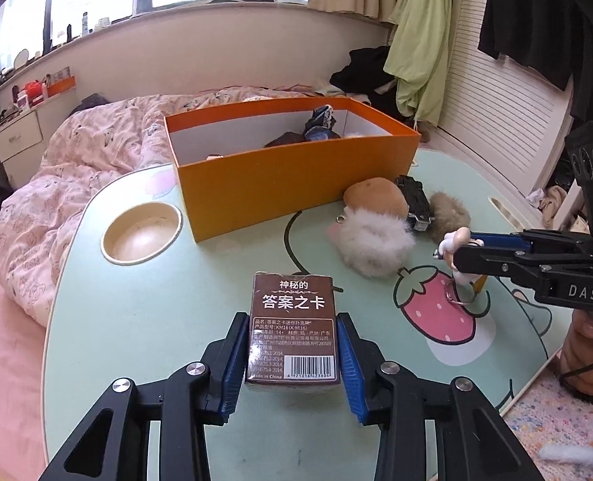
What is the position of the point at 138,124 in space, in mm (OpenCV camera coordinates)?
(-502, -383, 643)

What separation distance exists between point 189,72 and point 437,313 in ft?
4.846

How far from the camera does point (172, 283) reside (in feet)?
0.520

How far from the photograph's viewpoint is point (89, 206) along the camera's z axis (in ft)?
0.698

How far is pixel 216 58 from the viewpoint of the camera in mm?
1053

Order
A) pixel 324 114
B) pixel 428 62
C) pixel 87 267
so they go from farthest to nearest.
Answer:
pixel 428 62 → pixel 324 114 → pixel 87 267

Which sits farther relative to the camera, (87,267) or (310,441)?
(87,267)

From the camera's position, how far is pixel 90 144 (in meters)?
0.595

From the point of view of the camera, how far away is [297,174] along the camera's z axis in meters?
0.190

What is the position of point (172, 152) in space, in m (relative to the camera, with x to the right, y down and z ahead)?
(-0.085, -0.062, 0.155)

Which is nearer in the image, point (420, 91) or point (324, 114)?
point (324, 114)

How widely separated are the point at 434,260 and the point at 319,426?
6.38 inches

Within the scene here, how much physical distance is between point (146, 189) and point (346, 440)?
281mm

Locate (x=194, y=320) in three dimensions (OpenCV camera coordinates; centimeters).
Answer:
(-6.3, 4.9, 14.1)

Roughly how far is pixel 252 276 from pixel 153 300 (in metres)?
0.071

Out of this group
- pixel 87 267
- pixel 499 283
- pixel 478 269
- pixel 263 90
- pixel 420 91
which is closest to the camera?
pixel 478 269

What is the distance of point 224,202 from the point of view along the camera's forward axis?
17.5 cm

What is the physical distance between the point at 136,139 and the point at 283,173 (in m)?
0.679

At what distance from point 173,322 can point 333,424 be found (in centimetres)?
11.0

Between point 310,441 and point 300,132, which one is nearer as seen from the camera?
point 310,441

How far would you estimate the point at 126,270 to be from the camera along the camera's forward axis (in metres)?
0.161

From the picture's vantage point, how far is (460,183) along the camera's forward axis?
320 mm

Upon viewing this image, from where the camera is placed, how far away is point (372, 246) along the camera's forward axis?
16.5 centimetres
